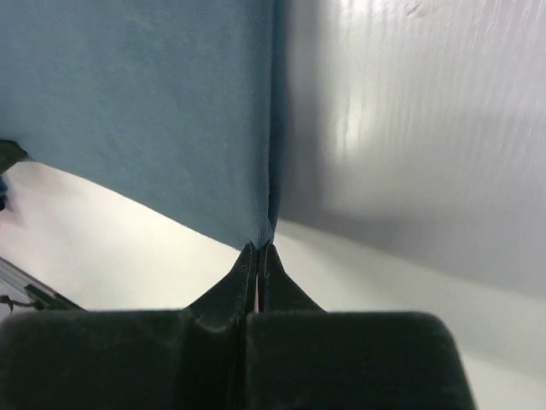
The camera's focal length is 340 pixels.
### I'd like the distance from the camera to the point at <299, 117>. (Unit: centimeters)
Around 13.3 cm

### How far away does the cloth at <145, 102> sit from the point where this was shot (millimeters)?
Around 170 mm

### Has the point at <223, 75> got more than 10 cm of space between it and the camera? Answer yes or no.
Yes

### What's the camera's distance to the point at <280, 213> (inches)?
Around 6.5 in

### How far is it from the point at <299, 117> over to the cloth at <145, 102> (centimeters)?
Around 8.6 cm

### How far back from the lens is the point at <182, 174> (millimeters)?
Around 182 mm

